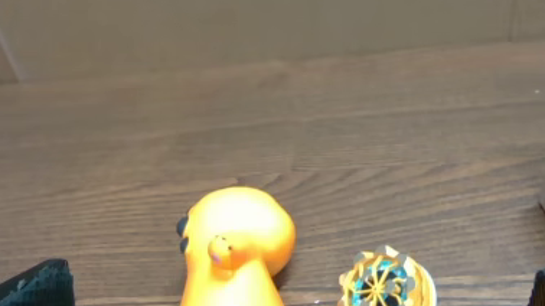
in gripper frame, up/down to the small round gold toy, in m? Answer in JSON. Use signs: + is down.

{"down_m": 0.124}

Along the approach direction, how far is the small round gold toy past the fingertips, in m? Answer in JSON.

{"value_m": 0.106}

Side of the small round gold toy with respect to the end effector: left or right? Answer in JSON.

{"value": "right"}

